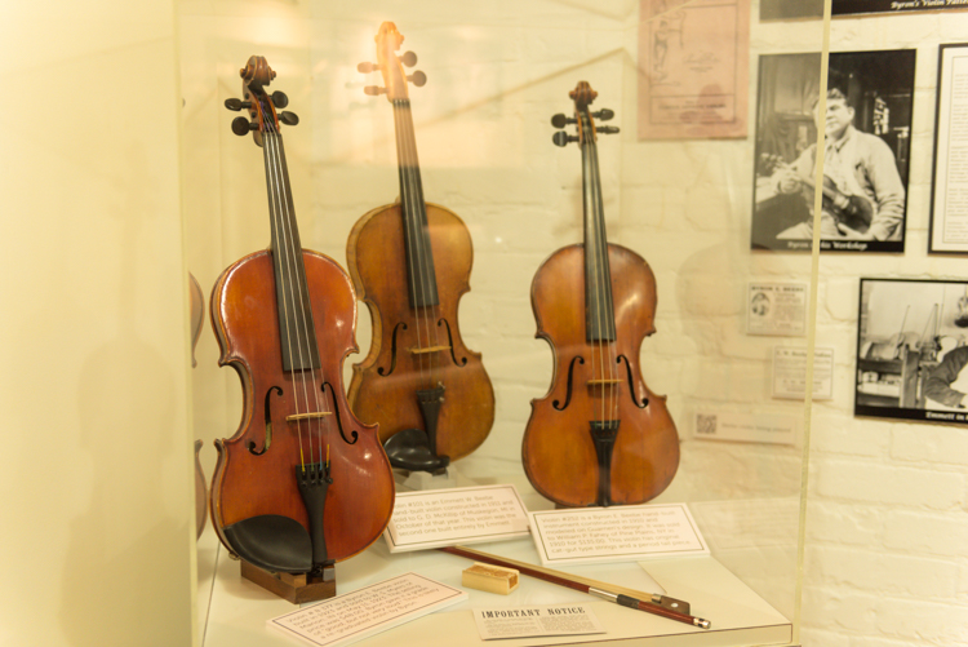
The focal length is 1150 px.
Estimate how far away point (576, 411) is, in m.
1.503
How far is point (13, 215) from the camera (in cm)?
142.7
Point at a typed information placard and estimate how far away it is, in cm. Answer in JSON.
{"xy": [616, 534], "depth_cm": 144.2}
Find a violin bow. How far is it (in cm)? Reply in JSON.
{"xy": [590, 588], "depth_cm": 134.7}
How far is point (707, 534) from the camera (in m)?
1.464
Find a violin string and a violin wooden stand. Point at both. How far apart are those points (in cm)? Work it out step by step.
Violin string: pixel (283, 253), depth ≈ 130.6 cm
Violin wooden stand: pixel (293, 584), depth ≈ 129.3 cm
Difference across the image ≈ 37.2 cm
Depth difference = 130.6 − 129.3 = 1.3 cm
Distance = √(difference across the image² + depth difference²) = √(37.2² + 1.3²) = 37.2 cm
